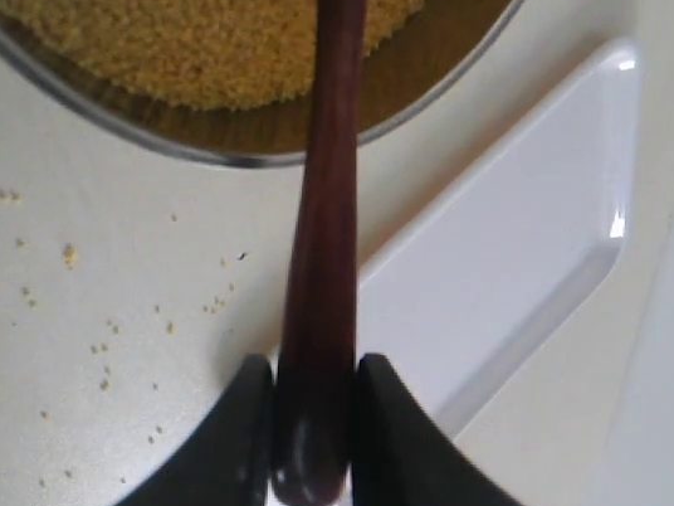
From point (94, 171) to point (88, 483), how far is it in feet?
0.390

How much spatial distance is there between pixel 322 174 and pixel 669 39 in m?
0.317

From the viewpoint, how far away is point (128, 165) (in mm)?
169

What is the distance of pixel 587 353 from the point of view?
0.521m

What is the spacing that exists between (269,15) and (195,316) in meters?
0.121

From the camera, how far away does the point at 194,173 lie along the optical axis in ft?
0.604

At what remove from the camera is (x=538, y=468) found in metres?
0.595

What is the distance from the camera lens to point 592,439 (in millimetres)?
677

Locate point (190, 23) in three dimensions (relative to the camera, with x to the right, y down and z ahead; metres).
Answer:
(-0.026, -0.041, 0.110)

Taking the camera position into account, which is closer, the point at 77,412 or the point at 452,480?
the point at 452,480

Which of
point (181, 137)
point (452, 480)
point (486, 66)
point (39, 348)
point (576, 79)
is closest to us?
point (452, 480)

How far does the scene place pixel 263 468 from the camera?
0.090 meters

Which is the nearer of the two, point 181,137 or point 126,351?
point 181,137

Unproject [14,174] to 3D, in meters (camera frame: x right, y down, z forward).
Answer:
(-0.079, -0.019, 0.150)

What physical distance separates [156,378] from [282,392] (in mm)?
126

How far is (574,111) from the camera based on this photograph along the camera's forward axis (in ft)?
1.016

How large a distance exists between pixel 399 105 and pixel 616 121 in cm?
25.1

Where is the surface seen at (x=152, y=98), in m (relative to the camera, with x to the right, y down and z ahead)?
(-0.034, -0.028, 0.112)

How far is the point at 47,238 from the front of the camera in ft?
0.538

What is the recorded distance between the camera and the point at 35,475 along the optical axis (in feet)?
0.660

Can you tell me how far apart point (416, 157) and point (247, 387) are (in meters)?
0.168

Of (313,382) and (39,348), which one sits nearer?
(313,382)

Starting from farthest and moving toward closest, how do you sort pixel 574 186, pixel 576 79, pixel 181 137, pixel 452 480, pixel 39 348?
pixel 574 186
pixel 576 79
pixel 39 348
pixel 181 137
pixel 452 480
